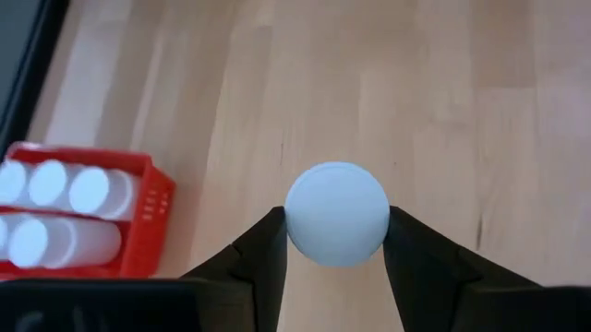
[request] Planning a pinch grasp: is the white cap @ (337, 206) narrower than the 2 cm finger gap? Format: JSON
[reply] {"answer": false}
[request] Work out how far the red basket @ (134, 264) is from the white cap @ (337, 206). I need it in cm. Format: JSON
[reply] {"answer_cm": 20.9}
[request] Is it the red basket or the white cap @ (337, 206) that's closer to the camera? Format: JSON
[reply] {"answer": "white cap"}
